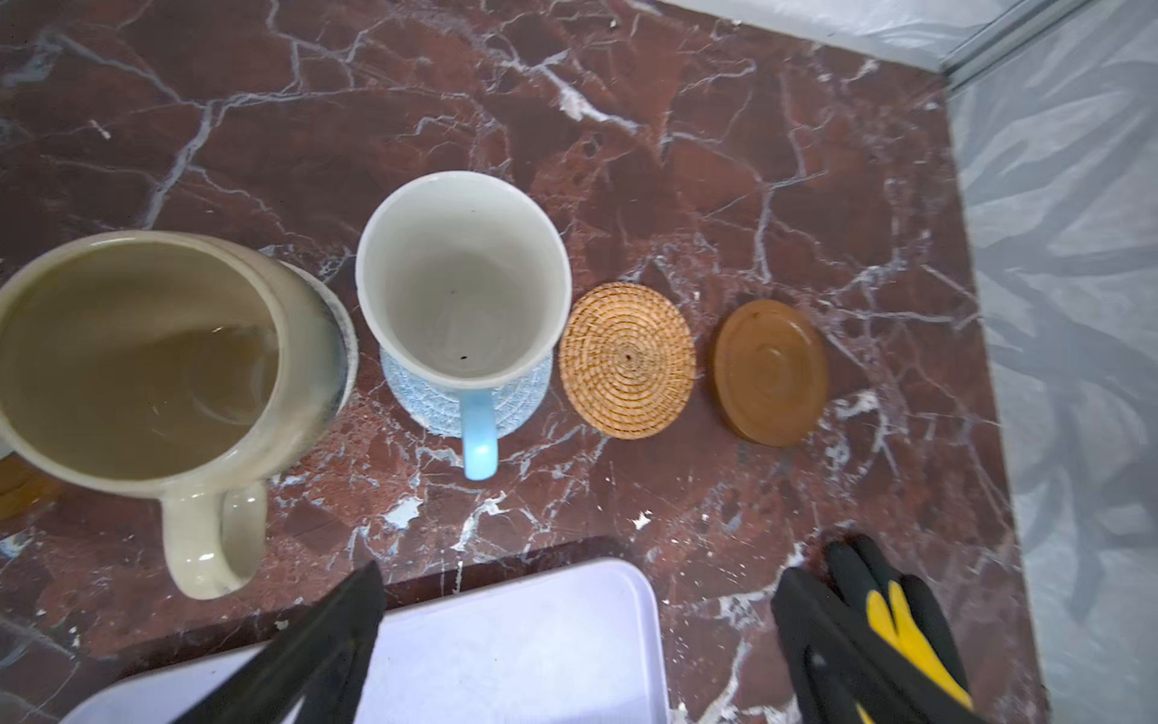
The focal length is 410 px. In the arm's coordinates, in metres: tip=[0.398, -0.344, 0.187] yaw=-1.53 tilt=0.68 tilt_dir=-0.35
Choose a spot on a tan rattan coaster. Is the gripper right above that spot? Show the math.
Tan rattan coaster: at (626, 361)
Spot straight below the gripper: (489, 490)
Offset right in the image ≈ 0.093 m
Offset up in the image ≈ 0.081 m
Image right, in the arm's axes = (cos(yaw), sin(yaw)) = (cos(-1.53), sin(-1.53)) = (0.041, -0.999)
Image up, in the arm's axes = (-sin(yaw), cos(yaw)) = (0.999, 0.041)
Move = offset right × image right + offset up × image up = 0.093 × (0.041, -0.999) + 0.081 × (0.999, 0.041) = (0.085, -0.090) m
New position = tip + move = (0.398, -0.344) + (0.085, -0.090) = (0.483, -0.434) m
Distance to move = √(0.085² + (-0.090)²) = 0.124 m
Lined up (within 0.02 m)? 0.124 ≥ 0.02, so no
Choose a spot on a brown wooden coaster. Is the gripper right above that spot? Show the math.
Brown wooden coaster: at (770, 369)
Spot straight below the gripper: (489, 490)
Offset right in the image ≈ 0.216 m
Offset up in the image ≈ 0.079 m
Image right, in the arm's axes = (cos(yaw), sin(yaw)) = (cos(-1.53), sin(-1.53)) = (0.041, -0.999)
Image up, in the arm's axes = (-sin(yaw), cos(yaw)) = (0.999, 0.041)
Move = offset right × image right + offset up × image up = 0.216 × (0.041, -0.999) + 0.079 × (0.999, 0.041) = (0.088, -0.213) m
New position = tip + move = (0.398, -0.344) + (0.088, -0.213) = (0.486, -0.557) m
Distance to move = √(0.088² + (-0.213)²) = 0.230 m
Lined up (within 0.02 m)? 0.230 ≥ 0.02, so no
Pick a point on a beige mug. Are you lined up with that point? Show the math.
Beige mug: at (145, 350)
Spot straight below the gripper: (489, 490)
Offset right in the image ≈ -0.157 m
Offset up in the image ≈ 0.068 m
Image right, in the arm's axes = (cos(yaw), sin(yaw)) = (cos(-1.53), sin(-1.53)) = (0.041, -0.999)
Image up, in the arm's axes = (-sin(yaw), cos(yaw)) = (0.999, 0.041)
Move = offset right × image right + offset up × image up = -0.157 × (0.041, -0.999) + 0.068 × (0.999, 0.041) = (0.061, 0.160) m
New position = tip + move = (0.398, -0.344) + (0.061, 0.160) = (0.459, -0.184) m
Distance to move = √(0.061² + 0.160²) = 0.171 m
Lined up (within 0.02 m)? 0.171 ≥ 0.02, so no
